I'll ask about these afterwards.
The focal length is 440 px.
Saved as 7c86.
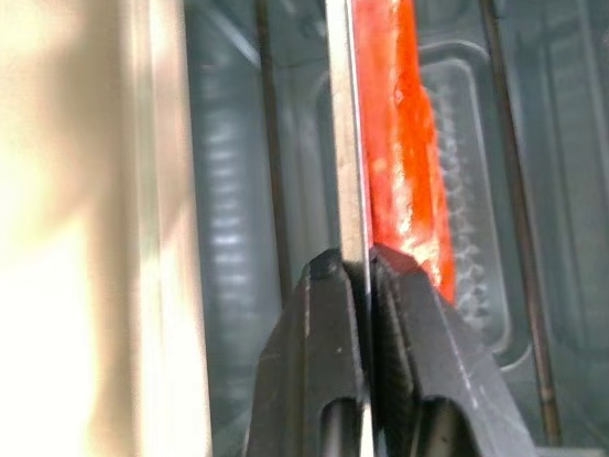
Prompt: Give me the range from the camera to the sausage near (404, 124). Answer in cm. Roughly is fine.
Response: 10 cm

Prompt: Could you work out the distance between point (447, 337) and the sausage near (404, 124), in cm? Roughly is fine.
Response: 6 cm

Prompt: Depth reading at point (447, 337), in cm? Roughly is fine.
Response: 6 cm

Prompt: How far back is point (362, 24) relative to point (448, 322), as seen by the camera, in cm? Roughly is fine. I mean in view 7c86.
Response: 4 cm

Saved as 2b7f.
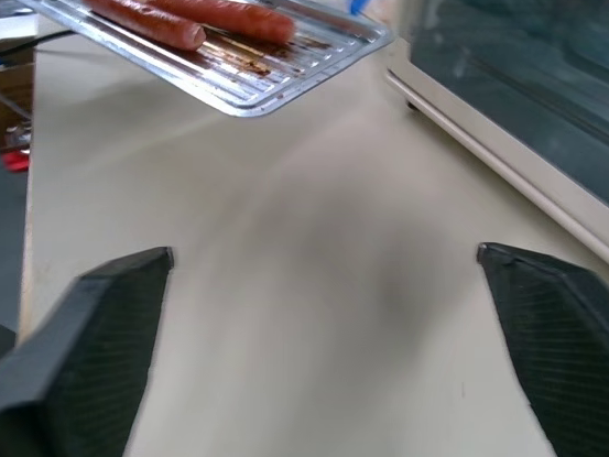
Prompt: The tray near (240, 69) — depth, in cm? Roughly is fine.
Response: 24 cm

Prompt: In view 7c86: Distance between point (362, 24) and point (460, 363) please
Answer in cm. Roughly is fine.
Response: 8 cm

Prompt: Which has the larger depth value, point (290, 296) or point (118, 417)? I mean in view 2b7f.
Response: point (290, 296)

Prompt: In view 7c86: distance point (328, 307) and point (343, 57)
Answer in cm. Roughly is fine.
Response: 6 cm

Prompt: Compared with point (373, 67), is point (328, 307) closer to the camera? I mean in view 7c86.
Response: yep

